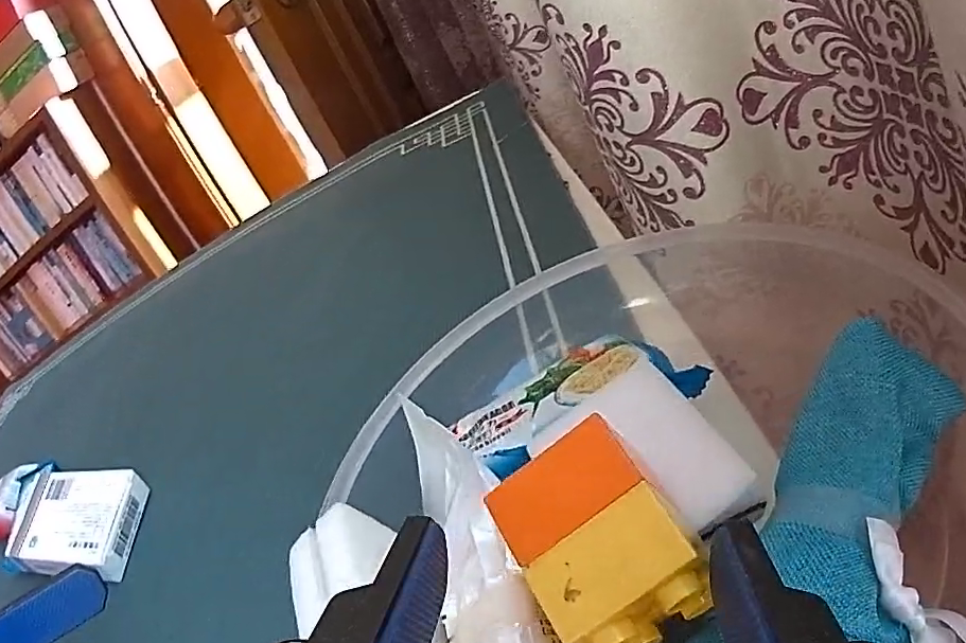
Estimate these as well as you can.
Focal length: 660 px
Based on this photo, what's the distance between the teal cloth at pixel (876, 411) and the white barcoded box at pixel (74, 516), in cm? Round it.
approx. 40 cm

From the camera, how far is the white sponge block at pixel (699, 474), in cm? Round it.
approx. 16 cm

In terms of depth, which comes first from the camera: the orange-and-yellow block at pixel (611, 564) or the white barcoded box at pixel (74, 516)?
the orange-and-yellow block

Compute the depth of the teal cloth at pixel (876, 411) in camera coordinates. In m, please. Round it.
approx. 0.15 m

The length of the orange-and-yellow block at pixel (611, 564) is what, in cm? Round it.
approx. 5 cm

